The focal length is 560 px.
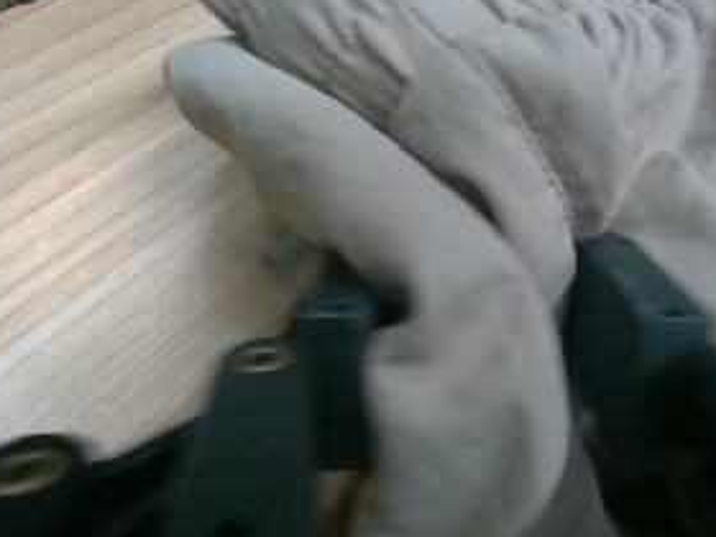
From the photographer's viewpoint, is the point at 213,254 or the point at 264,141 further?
the point at 213,254

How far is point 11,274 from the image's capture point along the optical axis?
109mm

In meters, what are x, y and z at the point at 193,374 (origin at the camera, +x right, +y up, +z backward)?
(-0.029, -0.019, -0.103)

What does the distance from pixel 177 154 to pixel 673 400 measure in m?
0.106

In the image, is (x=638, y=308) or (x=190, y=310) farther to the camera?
(x=190, y=310)

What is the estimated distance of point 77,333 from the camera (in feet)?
0.344

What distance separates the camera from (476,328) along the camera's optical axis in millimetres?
78

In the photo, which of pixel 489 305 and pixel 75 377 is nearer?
pixel 489 305

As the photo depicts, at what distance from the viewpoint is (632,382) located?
0.069m

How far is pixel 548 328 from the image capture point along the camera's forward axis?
0.259 feet

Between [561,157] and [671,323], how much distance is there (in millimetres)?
33

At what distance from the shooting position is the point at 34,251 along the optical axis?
0.365 feet

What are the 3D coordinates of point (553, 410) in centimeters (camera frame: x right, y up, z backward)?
(2.7, -2.0, -7.5)

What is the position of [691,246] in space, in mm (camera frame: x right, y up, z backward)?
(61, 4, -95)

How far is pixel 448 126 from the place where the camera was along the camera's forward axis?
8.4 cm

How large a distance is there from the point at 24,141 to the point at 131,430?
2.58 inches

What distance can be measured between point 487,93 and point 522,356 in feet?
0.133

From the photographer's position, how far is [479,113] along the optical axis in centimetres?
8.4

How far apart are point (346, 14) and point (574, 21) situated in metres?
0.041

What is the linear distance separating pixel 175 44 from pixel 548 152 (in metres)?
0.098

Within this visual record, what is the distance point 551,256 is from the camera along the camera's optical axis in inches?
3.37
